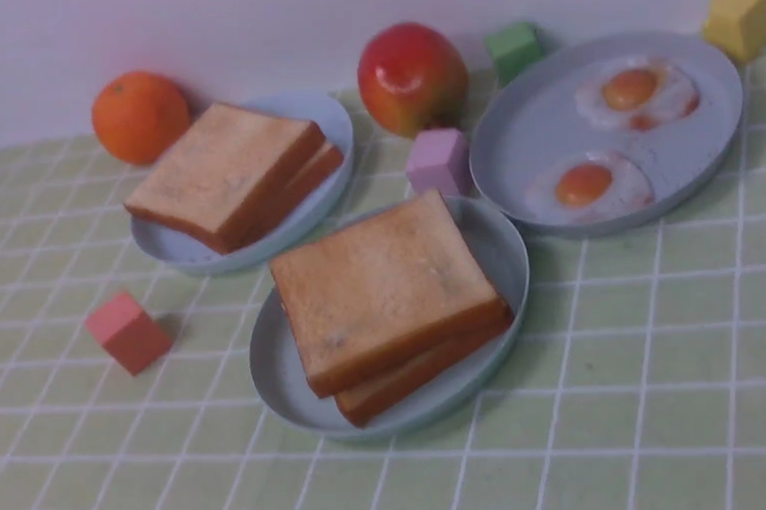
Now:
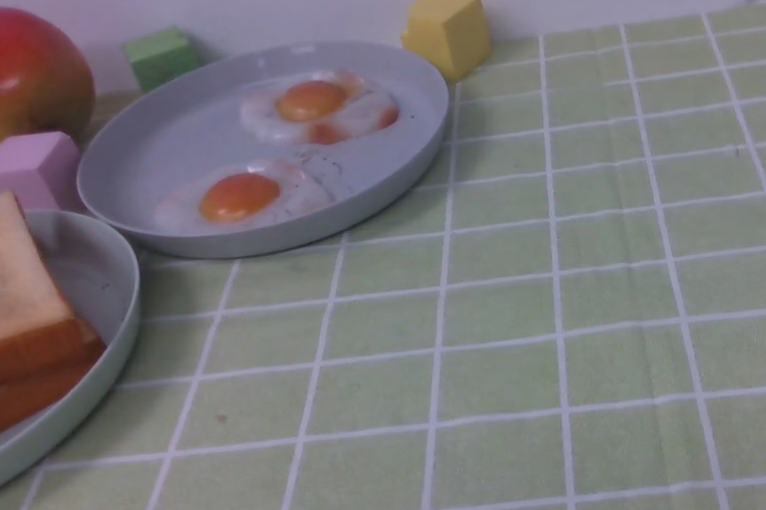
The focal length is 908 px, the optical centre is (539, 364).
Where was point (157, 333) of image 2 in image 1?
[536, 297]
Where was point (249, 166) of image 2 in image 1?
[588, 154]
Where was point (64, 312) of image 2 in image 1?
[492, 293]
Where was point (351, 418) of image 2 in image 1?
[677, 373]
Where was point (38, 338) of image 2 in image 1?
[476, 313]
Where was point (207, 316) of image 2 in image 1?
[570, 285]
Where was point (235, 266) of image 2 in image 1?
[584, 243]
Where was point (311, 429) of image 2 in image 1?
[650, 379]
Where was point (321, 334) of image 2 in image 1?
[651, 305]
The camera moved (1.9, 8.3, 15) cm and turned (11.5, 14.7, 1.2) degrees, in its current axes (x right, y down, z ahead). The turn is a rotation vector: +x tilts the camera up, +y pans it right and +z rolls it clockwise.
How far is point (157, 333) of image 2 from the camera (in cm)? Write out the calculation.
In image 1: (536, 297)
Lens distortion: small
Corrected for the turn = (536, 297) rotated by (-11.5, -14.7, -1.2) degrees = (297, 484)
Shift in y = 484 - 333 = 151 px
Pixels from centre = 484 - 364 = 120 px
Depth = (focal length * move down - pixels from centre * move ahead) / shift = (908 * 8.3 - 120 * 15) / 151 = (7536.4 - 1800) / 151 = 5736.4 / 151 = 38.0 cm
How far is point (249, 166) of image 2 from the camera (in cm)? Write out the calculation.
In image 1: (588, 154)
Lens distortion: small
Corrected for the turn = (588, 154) rotated by (-11.5, -14.7, -1.2) degrees = (351, 340)
Shift in y = 340 - 166 = 174 px
Pixels from centre = 340 - 364 = -24 px
Depth = (focal length * move down - pixels from centre * move ahead) / shift = (908 * 8.3 - (-24) * 15) / 174 = (7536.4 - (-360)) / 174 = 7896.4 / 174 = 45.4 cm
